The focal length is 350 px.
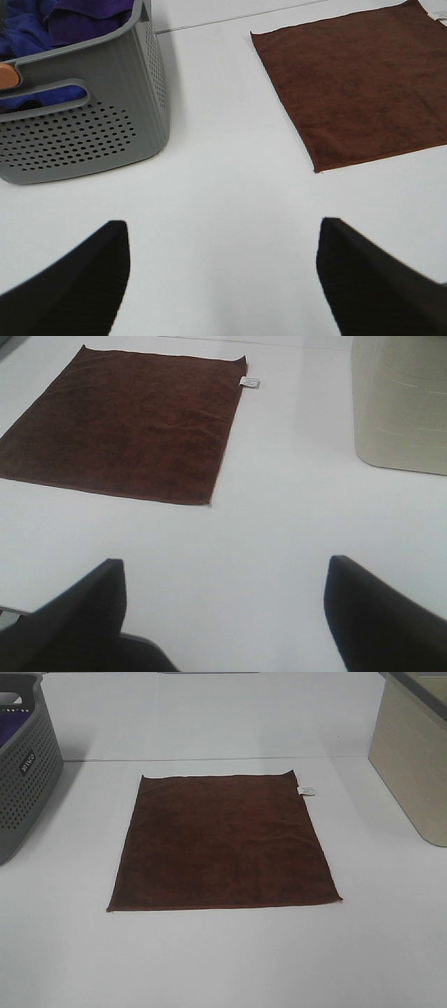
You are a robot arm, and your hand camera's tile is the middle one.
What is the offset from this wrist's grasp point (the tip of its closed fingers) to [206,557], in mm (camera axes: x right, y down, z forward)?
(-19, 43, 277)

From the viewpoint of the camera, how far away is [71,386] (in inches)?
24.41

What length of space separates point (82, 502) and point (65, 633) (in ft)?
1.326

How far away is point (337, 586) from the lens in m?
0.110

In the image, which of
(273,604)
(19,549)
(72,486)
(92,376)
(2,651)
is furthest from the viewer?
(92,376)

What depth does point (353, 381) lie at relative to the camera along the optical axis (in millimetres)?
597

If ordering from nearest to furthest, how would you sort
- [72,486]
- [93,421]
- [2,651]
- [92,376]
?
1. [2,651]
2. [72,486]
3. [93,421]
4. [92,376]

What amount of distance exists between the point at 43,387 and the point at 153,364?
0.199 meters

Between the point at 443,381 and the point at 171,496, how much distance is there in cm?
32.7

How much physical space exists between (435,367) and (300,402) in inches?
9.82

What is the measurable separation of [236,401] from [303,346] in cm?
22.3

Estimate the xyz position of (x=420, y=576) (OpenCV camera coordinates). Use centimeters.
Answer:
(20.9, 9.0, 37.5)

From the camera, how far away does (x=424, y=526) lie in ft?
1.366

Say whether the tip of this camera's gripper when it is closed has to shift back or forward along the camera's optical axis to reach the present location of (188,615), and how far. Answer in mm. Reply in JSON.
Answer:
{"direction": "forward", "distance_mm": 235}

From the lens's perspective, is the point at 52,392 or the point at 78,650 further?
the point at 52,392

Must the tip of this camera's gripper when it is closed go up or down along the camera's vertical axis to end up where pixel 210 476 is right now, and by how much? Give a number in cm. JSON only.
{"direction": "up", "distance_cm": 5.1}

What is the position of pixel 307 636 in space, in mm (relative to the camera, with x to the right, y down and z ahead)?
(80, 139, 339)

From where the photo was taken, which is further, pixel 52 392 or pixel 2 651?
pixel 52 392

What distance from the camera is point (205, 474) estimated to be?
1.571 ft

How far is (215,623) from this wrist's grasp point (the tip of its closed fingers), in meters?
0.250

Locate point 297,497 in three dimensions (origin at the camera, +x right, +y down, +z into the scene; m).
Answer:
(0.095, 0.008, 0.450)

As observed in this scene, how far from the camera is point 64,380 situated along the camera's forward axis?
633 mm

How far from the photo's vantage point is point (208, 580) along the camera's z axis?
379 mm

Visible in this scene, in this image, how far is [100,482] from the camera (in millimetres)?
473

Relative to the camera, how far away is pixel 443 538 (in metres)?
0.405

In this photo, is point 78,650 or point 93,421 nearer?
point 78,650

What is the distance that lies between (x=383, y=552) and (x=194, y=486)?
242 mm
